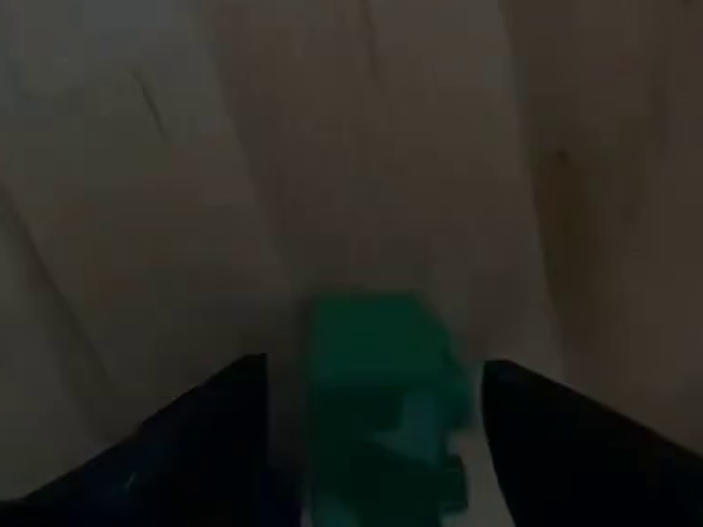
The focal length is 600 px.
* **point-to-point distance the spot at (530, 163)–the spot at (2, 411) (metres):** 0.107
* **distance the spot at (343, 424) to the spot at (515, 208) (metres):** 0.046
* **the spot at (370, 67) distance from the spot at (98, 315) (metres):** 0.064
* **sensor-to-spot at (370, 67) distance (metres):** 0.094
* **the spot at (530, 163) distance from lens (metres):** 0.100
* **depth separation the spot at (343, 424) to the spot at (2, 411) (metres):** 0.024
